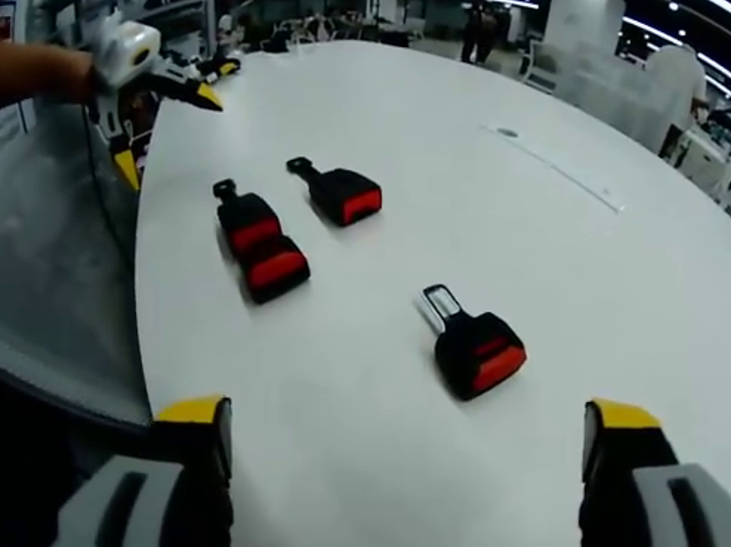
Pixel (156, 201) is how far from the camera (m)?

about 0.338 metres

Is it the case that pixel (219, 272) is closer to the camera than pixel (244, 466)? True or false?

false

is pixel (648, 181) closer than 0.2 metres to the camera
True or false?

false

Estimate how far from the lens pixel (301, 132) is. Report lengths in m.

about 0.455 metres

Say the depth of pixel (284, 11). Report lengths in m.

about 3.432 metres

